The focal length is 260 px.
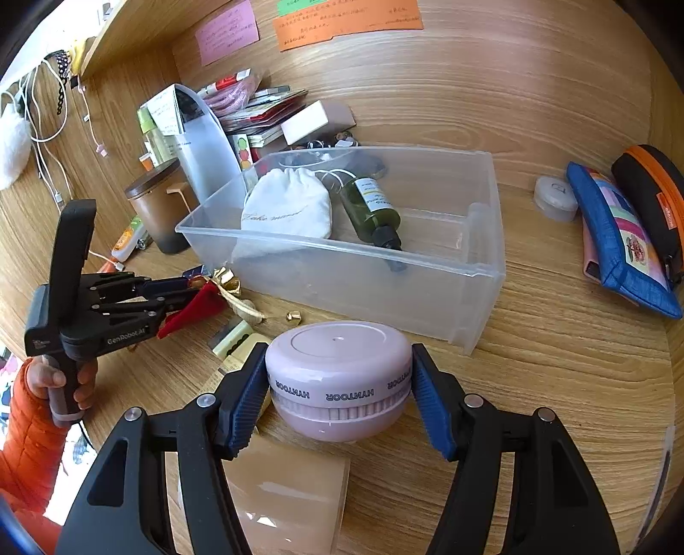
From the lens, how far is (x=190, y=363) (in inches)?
7.60

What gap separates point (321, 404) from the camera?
84 mm

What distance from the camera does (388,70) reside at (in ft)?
0.817

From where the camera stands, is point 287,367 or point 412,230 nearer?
point 287,367

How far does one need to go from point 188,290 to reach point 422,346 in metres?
0.208

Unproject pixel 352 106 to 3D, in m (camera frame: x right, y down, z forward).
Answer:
(0.022, -0.249, 0.310)

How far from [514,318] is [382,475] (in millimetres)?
143

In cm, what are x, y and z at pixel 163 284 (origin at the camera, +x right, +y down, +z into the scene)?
(-17.0, 0.0, 21.8)

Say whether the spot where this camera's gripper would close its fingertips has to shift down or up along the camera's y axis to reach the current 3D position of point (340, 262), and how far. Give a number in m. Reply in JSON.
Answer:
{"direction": "up", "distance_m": 0.049}

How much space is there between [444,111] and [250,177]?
0.835 feet

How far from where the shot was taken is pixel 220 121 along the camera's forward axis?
28.2 centimetres

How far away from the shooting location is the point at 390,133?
317 mm

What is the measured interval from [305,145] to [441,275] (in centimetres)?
29.1

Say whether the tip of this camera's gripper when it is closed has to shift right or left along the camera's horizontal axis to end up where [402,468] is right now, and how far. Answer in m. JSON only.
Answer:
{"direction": "right", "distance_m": 0.036}

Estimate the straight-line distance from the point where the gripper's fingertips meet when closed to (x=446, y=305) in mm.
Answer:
64

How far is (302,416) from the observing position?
0.285ft

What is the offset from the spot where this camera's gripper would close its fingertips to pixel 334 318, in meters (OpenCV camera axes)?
(-0.004, -0.010, 0.073)

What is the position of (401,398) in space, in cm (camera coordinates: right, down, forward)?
(2.5, 4.4, 9.5)

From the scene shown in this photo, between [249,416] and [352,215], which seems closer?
[249,416]

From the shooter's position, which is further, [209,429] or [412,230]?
[412,230]

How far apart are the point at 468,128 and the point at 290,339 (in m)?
0.325

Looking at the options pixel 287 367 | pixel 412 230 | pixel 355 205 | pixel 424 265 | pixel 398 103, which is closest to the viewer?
pixel 287 367

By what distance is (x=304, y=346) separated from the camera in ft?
0.338

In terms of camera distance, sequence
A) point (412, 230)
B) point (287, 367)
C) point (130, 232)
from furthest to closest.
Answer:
point (130, 232) → point (412, 230) → point (287, 367)

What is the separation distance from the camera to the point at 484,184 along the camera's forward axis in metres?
0.198

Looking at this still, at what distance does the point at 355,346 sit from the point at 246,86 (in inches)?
14.38

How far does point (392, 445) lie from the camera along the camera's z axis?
0.424 ft
